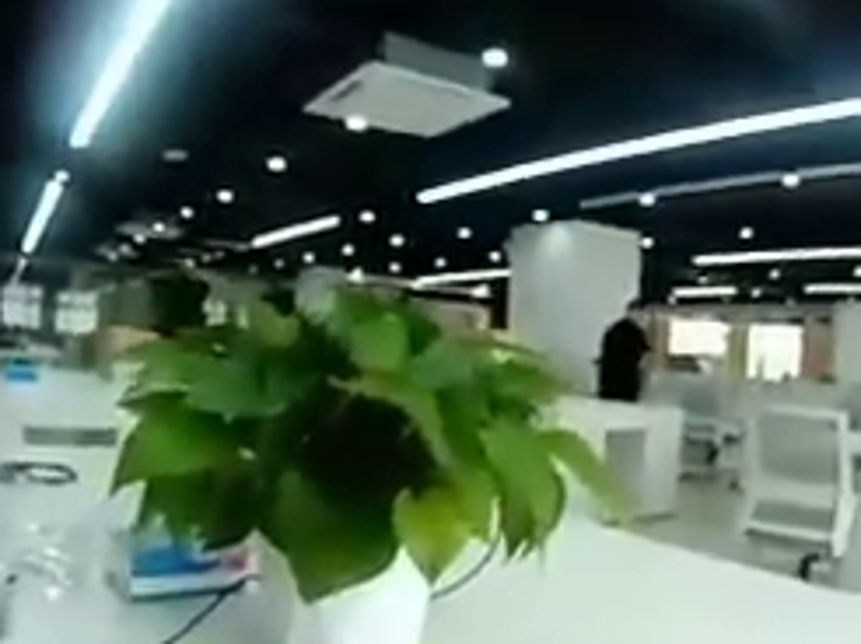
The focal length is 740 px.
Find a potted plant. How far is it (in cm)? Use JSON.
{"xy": [376, 439], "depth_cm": 48.2}
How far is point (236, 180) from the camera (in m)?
5.421
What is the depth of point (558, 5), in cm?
308.9
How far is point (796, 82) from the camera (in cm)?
326.0
